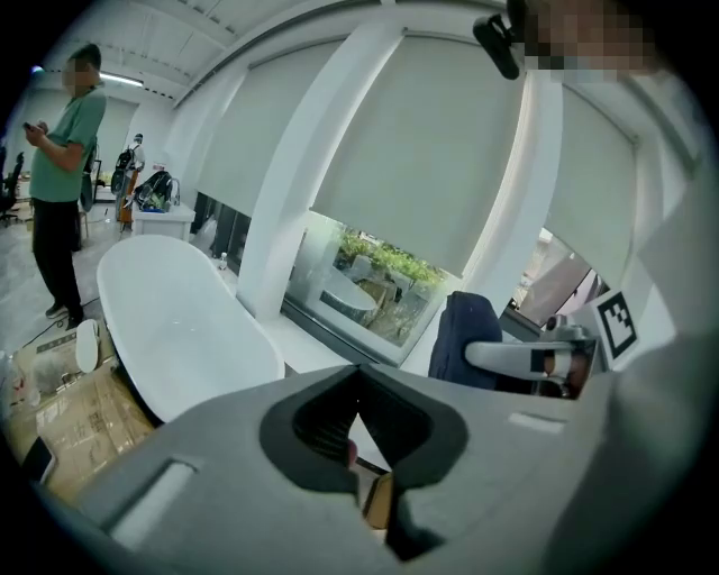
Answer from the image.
Prompt: Verify: pixel column 513, row 270 has smaller depth from the camera than pixel column 287, row 160.
Response: yes

Prompt: What's the distance from my viewpoint to pixel column 394, row 317? In cm, please. No need to be exact.
Response: Close to 101cm.

Prompt: How far back from the lens is pixel column 485, row 361? In cm, please. No need to be exact.
Response: The camera is 12cm from pixel column 485, row 361.

Prompt: Is pixel column 401, row 221 located more distant from the camera compared to pixel column 387, row 345?
Response: no

